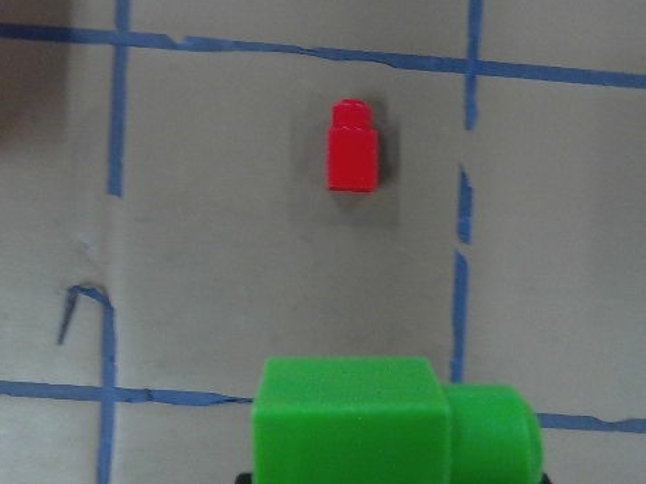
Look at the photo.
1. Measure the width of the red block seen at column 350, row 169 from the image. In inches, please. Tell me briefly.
Around 1.2in, I'd say.
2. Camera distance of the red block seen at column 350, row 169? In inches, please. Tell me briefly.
Around 15.8in.
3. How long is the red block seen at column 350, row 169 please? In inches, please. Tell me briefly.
close to 2.4in
